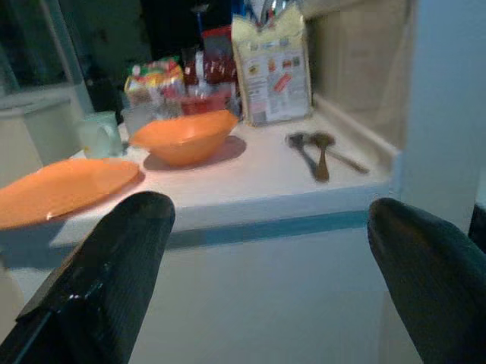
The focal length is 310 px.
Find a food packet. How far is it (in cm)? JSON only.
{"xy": [270, 52], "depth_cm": 63.3}
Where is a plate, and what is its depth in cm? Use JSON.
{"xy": [58, 199], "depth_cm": 47.0}
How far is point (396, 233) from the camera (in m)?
0.084
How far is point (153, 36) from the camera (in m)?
0.837
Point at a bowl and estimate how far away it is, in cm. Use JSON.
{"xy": [178, 147], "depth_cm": 45.9}
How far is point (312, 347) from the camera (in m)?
0.529
